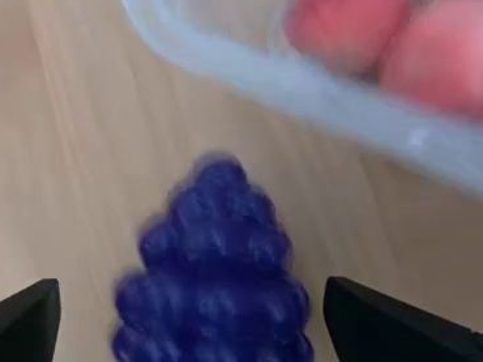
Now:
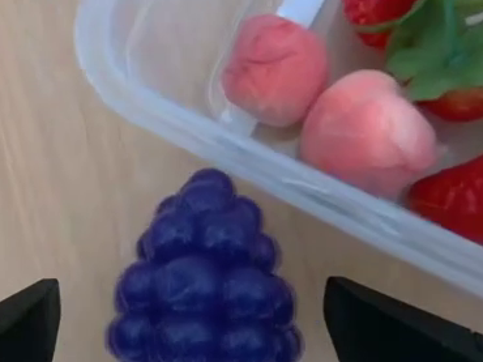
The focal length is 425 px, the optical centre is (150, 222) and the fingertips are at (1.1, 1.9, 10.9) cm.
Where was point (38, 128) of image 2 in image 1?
[90, 97]
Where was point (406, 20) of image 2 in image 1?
out of view
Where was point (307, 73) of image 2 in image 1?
[383, 6]
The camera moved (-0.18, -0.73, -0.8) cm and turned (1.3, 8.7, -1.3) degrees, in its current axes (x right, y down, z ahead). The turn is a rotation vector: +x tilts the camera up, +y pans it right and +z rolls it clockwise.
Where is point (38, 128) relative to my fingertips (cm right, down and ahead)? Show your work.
In image 1: (90, 97)
Lens distortion: small
With the camera's turn undone = (90, 97) rotated by (-1.3, -8.7, 1.3) degrees = (26, 101)
Shift in y = 101 - 128 = -27 px
Pixels from centre = 101 - 222 = -121 px
Depth = (focal length * move down - pixels from centre * move ahead) / shift = (425 * (-0.73) - (-121) * (-0.8)) / (-27) = (-310.25 - 96.8) / (-27) = -407.05 / (-27) = 15.1 cm
Right of the camera = (x - centre x) * depth / focal length = (38 - 150) * 15.1 / 425 = -4.0 cm
Down from the camera = (y - centre y) * depth / focal length = (128 - 222) * 15.1 / 425 = -3.3 cm
Offset = (right, down, depth) - fingertips = (-4.0, -3.3, 15.1) - (1.1, 1.9, 10.9) = (-5.1, -5.2, 4.2) cm
Is that point where the fingertips would close? no
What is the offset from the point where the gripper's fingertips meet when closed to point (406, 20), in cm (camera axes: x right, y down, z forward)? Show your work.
In image 1: out of view, so can't triangulate
Estimated depth: about 10.8 cm
Right of the camera = (x - centre x) * depth / focal length = (406 - 150) * 10.8 / 425 = 6.5 cm
Down from the camera = (y - centre y) * depth / focal length = (20 - 222) * 10.8 / 425 = -5.1 cm
Offset = (right, down, depth) - fingertips = (6.5, -5.1, 10.8) - (1.1, 1.9, 10.9) = (5.4, -7.0, -0.1) cm
Is that point where the fingertips would close? no
